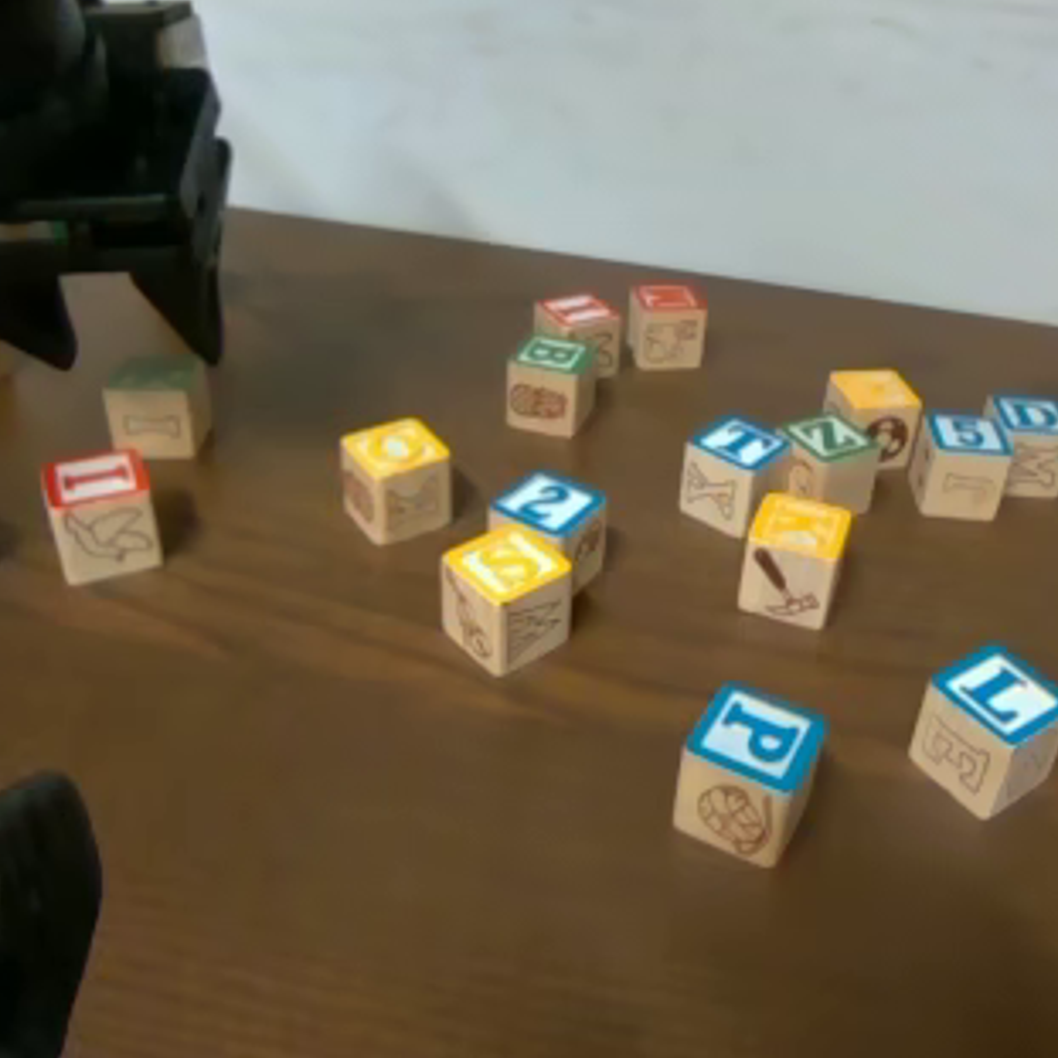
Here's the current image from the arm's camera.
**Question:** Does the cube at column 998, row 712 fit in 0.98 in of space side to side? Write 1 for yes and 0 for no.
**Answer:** 0

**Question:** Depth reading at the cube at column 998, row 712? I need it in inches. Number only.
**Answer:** 11.9

